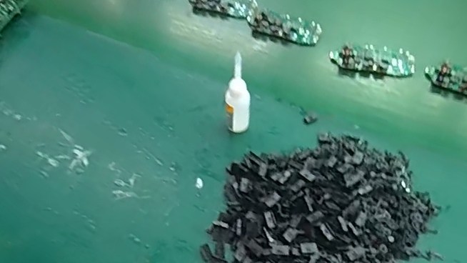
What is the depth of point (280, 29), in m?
0.527
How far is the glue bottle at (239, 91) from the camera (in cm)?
38.9
